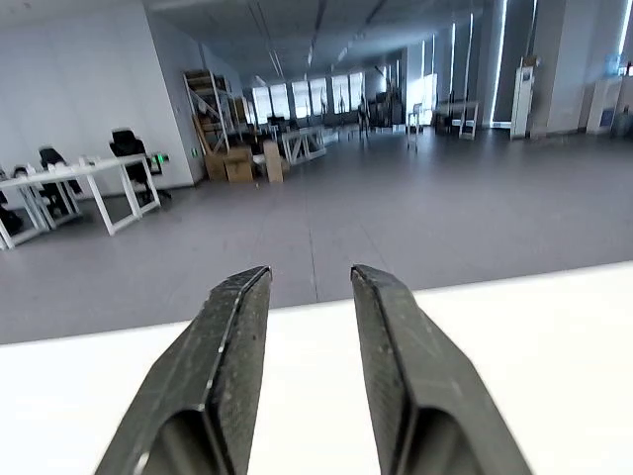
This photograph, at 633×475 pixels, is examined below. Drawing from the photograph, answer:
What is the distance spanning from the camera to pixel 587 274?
1.322 ft

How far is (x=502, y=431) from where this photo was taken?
0.173 feet

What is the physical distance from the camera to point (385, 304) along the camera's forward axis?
0.07 meters

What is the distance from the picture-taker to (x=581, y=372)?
10.84 inches

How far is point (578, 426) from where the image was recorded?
0.764 ft

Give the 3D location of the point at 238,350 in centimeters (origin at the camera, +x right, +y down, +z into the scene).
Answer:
(-1.6, 2.0, 6.4)

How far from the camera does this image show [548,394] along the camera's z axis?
26.1cm

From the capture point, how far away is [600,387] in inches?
10.20

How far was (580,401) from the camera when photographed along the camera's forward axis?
25.1cm

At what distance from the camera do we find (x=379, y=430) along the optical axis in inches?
2.64
